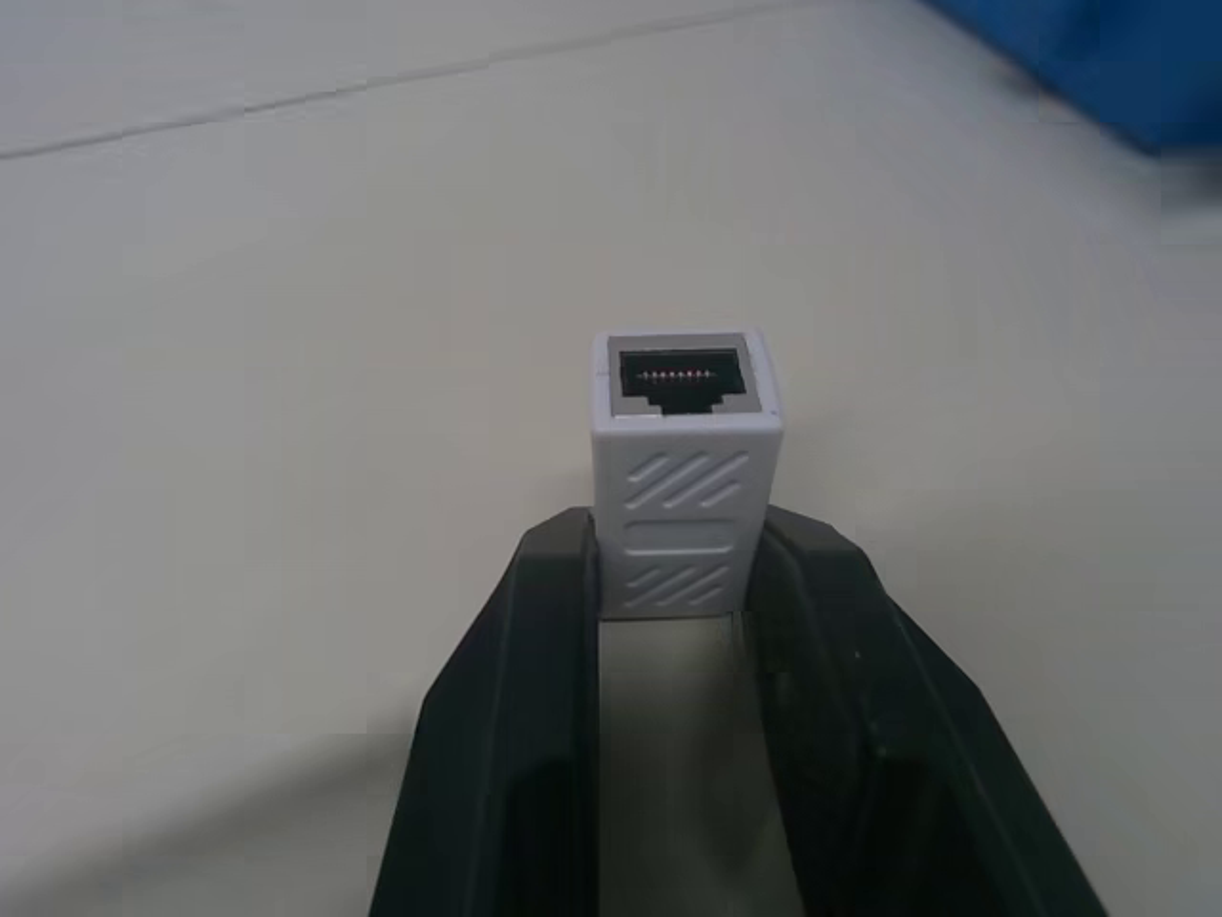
**Question:** the white coupler how wide
Use centimeters. A rough figure will do. Leave out the unit.
**Answer:** 2

**Question:** Work out how long the white coupler is. Use centimeters. A rough figure will do. Leave out the unit.
**Answer:** 3

